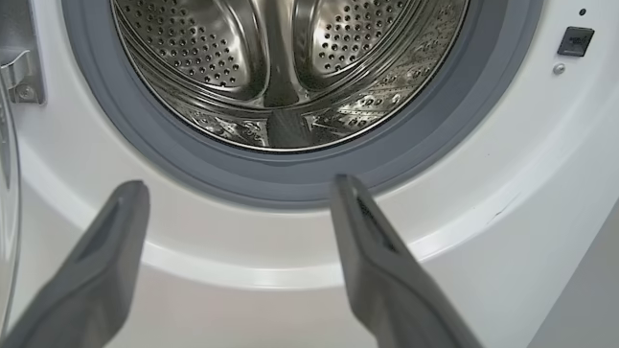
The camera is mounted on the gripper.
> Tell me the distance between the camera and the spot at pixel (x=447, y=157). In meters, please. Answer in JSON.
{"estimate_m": 0.391}
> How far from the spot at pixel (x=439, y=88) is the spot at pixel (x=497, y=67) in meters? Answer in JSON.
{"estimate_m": 0.048}
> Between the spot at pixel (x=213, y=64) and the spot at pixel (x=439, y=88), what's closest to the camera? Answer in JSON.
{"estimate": "spot at pixel (x=439, y=88)"}
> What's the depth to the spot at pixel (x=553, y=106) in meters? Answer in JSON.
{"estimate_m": 0.376}
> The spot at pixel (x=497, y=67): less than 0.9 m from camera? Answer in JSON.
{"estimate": true}
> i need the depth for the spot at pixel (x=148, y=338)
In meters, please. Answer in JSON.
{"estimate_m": 0.430}
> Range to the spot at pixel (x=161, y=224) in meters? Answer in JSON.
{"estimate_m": 0.376}
